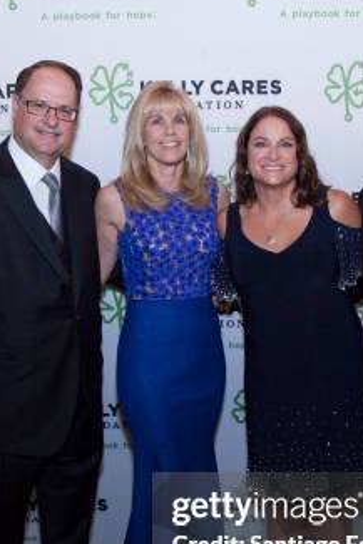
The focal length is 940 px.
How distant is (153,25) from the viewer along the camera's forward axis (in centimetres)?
336

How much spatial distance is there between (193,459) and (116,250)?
0.70 metres

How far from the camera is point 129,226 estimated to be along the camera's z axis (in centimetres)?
290

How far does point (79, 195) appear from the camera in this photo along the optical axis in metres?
2.87

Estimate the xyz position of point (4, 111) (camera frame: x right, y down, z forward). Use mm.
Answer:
(-627, -566, 3436)

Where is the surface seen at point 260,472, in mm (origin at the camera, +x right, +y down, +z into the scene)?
(250, 640, 2951)

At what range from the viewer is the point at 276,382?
286 centimetres

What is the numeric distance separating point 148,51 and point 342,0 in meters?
0.69

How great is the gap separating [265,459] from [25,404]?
2.51 feet

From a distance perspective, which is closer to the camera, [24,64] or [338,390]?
[338,390]

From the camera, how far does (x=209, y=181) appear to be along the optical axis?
3.04 meters

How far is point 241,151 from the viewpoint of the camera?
291 cm

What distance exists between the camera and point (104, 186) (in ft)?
10.5

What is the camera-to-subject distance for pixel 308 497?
9.58 ft

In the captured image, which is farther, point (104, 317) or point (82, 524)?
point (104, 317)

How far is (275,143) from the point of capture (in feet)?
9.20

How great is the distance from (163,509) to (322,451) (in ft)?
1.75

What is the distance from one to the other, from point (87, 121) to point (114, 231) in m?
0.63

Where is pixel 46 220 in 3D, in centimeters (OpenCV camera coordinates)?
(-39, -15, 274)

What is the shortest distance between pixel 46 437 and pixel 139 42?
1.44 meters

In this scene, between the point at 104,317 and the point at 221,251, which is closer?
the point at 221,251
